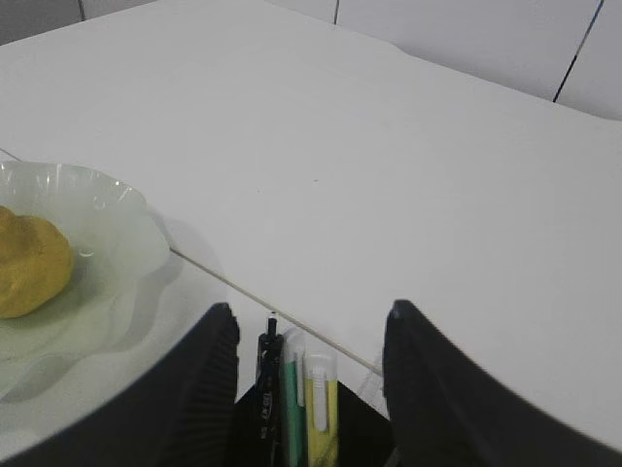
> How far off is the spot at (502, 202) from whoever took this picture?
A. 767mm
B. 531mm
B. 531mm
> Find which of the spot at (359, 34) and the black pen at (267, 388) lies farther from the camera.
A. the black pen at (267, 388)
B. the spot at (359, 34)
B. the spot at (359, 34)
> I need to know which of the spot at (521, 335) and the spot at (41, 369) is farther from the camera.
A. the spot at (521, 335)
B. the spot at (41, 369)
A. the spot at (521, 335)
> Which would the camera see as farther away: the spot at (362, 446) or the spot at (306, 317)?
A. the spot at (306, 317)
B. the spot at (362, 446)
A. the spot at (306, 317)
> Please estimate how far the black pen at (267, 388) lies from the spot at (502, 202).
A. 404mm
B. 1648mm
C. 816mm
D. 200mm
A. 404mm
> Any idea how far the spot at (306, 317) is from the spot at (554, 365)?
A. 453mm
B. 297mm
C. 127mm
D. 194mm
D. 194mm
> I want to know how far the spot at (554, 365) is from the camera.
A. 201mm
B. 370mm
B. 370mm
